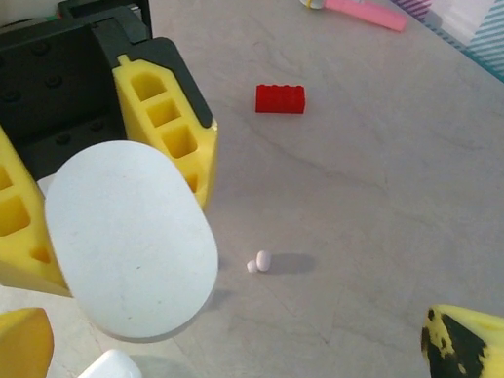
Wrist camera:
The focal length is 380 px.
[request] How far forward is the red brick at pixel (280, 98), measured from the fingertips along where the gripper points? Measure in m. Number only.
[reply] 0.425
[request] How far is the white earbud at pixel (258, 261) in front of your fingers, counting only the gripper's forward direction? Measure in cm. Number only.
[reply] 24.2
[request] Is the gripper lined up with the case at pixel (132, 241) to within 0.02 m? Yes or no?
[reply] No.
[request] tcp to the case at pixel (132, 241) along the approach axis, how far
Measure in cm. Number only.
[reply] 1.5
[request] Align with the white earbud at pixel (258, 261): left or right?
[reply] right
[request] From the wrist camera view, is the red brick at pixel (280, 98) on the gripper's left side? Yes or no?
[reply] No.
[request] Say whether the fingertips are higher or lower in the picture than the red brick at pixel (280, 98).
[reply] Lower.
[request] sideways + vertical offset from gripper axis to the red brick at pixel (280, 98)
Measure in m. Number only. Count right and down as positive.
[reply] (0.062, 0.048)
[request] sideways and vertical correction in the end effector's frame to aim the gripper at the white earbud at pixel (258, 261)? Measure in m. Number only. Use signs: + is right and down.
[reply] (0.027, 0.167)
